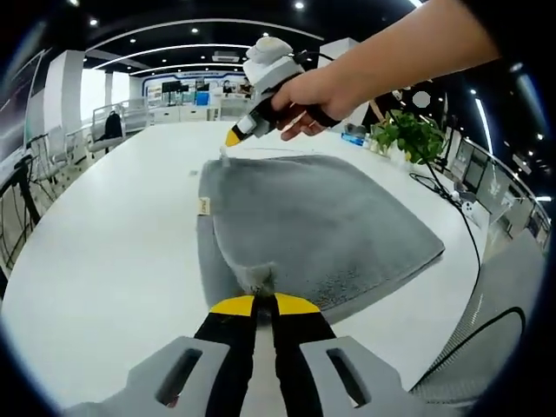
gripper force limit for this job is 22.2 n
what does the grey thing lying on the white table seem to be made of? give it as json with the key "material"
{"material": "fabric"}

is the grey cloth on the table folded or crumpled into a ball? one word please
folded

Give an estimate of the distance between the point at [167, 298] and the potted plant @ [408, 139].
about 93.9 centimeters

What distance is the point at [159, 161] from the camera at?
about 35.4 centimeters

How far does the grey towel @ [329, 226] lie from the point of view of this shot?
about 22.9 centimeters

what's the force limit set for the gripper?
the gripper force limit is 22.2 n.

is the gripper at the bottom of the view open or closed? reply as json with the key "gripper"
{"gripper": "closed"}

